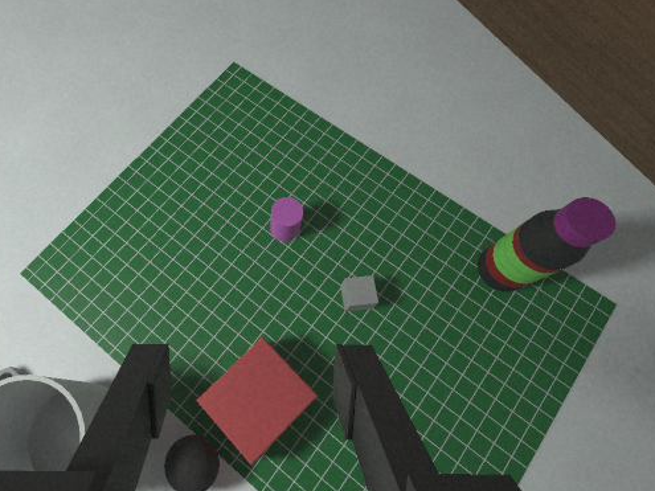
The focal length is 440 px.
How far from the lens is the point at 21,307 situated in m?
0.34

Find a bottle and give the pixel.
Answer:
[545,244]

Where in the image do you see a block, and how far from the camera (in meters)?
(257, 400), 0.309 meters

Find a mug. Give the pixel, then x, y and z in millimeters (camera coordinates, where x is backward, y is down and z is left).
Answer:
(16, 432), at (-285, 138, 229)

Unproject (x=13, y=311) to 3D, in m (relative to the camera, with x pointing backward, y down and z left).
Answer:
(-0.335, 0.058, 0.271)

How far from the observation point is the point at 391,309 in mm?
387

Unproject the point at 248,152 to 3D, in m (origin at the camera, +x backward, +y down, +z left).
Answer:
(-0.420, -0.091, 0.079)

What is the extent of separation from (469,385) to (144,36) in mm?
469

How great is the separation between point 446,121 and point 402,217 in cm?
11.8

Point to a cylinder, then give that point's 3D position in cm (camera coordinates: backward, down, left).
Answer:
(286, 219), at (-36.2, -2.2, 3.6)

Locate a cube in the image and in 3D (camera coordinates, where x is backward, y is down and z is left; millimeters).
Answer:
(359, 293), at (-364, 39, -23)

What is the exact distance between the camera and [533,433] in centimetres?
37.0

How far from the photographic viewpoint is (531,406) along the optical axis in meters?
0.38

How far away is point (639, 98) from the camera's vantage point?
1.63m

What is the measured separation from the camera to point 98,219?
37.4 centimetres

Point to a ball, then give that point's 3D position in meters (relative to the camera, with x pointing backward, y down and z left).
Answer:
[192,465], at (-0.286, 0.151, 0.093)

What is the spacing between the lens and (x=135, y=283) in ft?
1.18

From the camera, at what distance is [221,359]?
1.149 feet
